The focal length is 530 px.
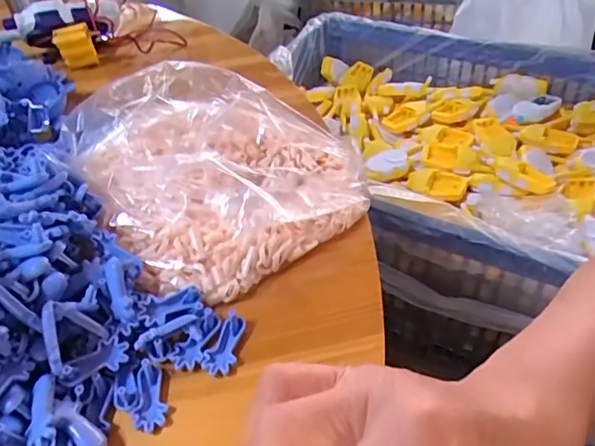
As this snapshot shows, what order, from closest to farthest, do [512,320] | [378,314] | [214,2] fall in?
[378,314]
[512,320]
[214,2]

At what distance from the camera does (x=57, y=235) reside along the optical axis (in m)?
0.331

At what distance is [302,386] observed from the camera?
19.2 centimetres

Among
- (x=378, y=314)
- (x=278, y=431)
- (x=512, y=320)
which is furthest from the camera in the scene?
(x=512, y=320)

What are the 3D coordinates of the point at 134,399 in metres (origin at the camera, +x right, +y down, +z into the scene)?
(-0.094, 0.102, 0.305)

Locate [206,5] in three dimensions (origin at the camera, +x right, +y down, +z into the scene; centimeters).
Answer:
(-23.7, -56.5, 137.9)

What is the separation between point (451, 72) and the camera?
4.400 feet

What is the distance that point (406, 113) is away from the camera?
118.5cm

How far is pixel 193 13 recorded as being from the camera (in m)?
1.402

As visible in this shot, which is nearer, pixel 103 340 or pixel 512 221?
pixel 103 340

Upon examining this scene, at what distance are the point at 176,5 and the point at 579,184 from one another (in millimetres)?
1042

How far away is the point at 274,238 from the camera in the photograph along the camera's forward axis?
365 millimetres

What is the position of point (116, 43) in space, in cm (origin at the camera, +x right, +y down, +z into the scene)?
(-20.8, -20.7, 61.1)

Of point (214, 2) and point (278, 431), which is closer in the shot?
point (278, 431)

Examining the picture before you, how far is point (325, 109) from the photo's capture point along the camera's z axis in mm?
1304

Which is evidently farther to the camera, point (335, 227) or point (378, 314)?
point (335, 227)

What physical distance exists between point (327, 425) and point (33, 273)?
0.217m

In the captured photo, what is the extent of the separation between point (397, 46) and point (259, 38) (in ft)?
1.390

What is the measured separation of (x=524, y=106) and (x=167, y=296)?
1.034 meters

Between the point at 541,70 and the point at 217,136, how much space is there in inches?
40.64

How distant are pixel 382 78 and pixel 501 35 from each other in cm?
40.8

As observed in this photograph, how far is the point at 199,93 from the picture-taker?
1.330 feet

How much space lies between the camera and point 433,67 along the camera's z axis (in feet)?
4.442
